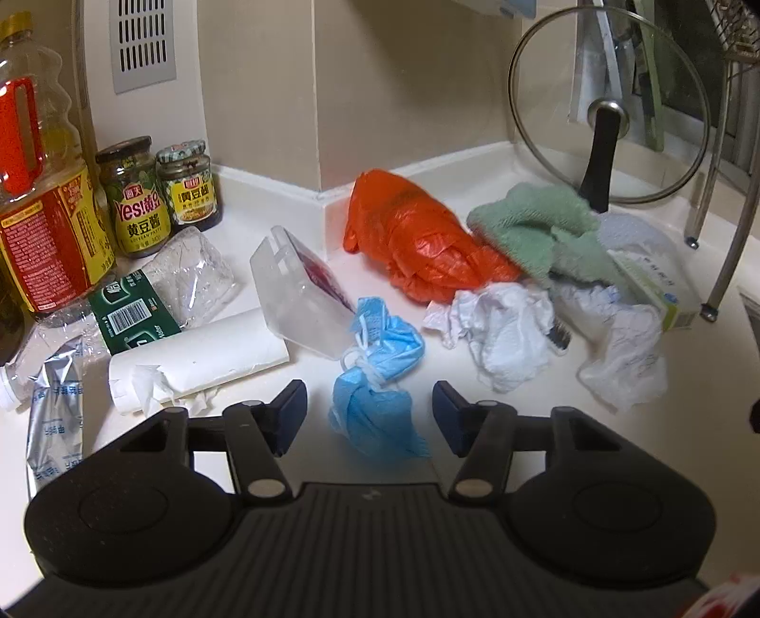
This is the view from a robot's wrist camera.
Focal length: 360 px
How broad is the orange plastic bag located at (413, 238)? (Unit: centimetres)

6.7 centimetres.

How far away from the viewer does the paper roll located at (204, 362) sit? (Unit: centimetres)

18.3 centimetres.

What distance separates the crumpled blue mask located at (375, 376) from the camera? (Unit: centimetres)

16.9 centimetres.

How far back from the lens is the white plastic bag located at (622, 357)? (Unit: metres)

0.175 metres.

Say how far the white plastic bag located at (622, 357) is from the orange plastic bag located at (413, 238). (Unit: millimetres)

153 millimetres.

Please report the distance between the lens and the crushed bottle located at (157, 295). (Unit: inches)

9.3 inches.

